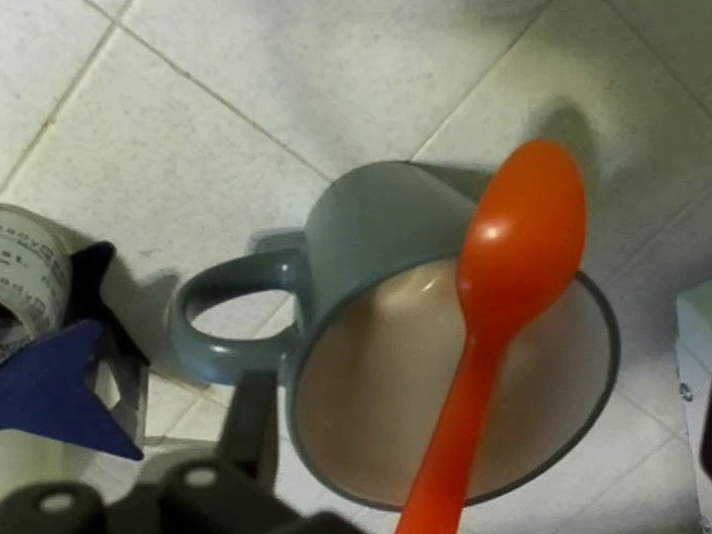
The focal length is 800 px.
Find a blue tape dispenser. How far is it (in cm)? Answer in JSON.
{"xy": [8, 345], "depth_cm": 27.3}
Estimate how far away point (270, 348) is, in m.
0.221
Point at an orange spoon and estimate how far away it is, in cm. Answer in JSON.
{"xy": [523, 242], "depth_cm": 19.1}
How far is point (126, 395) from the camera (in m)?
0.293
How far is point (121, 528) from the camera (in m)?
0.111
